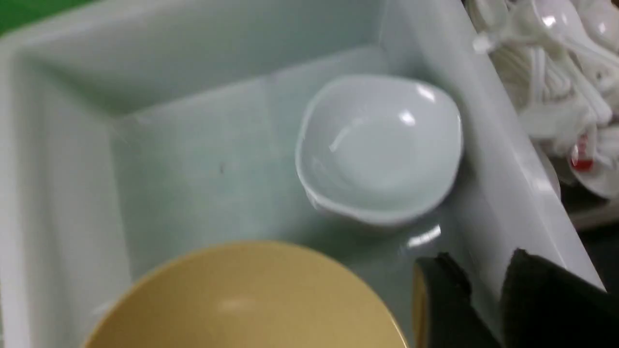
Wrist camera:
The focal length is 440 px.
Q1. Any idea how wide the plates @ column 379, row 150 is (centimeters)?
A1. 12

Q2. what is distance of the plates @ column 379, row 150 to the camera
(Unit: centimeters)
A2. 35

